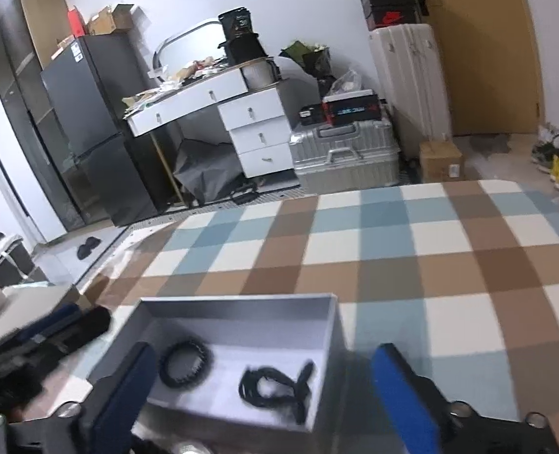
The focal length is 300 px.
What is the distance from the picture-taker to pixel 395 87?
48.95 inches

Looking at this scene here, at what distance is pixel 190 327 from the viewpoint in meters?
0.256

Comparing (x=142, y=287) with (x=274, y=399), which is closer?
(x=274, y=399)

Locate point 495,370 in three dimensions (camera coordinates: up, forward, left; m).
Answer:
(-0.099, 0.160, -0.162)

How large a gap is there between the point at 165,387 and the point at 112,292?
243mm

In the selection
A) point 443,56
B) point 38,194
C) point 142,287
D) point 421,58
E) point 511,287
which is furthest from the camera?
point 38,194

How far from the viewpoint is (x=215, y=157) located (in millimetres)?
1909

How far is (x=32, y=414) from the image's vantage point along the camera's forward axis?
21.9 centimetres

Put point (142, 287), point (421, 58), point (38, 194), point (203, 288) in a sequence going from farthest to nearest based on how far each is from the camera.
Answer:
point (38, 194) > point (421, 58) > point (142, 287) > point (203, 288)

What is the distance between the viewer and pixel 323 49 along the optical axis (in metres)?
1.458

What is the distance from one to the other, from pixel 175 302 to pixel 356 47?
6.023 ft

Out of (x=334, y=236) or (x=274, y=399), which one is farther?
(x=334, y=236)

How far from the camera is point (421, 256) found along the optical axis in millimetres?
292

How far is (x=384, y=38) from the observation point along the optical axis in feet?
3.693

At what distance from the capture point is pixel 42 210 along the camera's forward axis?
2289mm

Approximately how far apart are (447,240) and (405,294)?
96 mm

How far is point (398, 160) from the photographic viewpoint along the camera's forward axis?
1267 millimetres

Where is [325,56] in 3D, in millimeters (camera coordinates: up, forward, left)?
(960, 1487, -264)

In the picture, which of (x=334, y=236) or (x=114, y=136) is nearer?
(x=334, y=236)

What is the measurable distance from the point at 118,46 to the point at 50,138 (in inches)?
36.76

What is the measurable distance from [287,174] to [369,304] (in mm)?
1546

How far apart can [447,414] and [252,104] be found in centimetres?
159.8

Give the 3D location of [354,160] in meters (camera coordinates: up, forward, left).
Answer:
(0.296, 1.279, -0.329)
